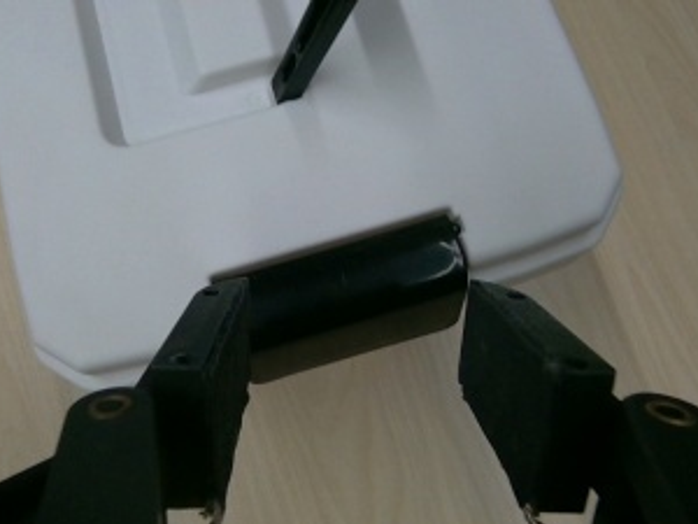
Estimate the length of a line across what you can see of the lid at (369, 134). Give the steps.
Physical span ≈ 17.1 cm
Edge pixels: (2, 200), (588, 95)
Span in the image = sqrt((588 - 2)^2 + (200 - 95)^2) = 595 px
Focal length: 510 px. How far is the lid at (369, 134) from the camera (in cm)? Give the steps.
Distance = focal length * physical span / span in the image = 510 * 17.1 / 595 = 14.7 cm
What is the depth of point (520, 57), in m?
0.148
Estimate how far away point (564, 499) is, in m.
0.074
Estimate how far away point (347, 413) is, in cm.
27.1
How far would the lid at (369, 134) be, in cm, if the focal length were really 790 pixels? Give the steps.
Distance = focal length * physical span / span in the image = 790 * 17.1 / 595 = 22.7 cm
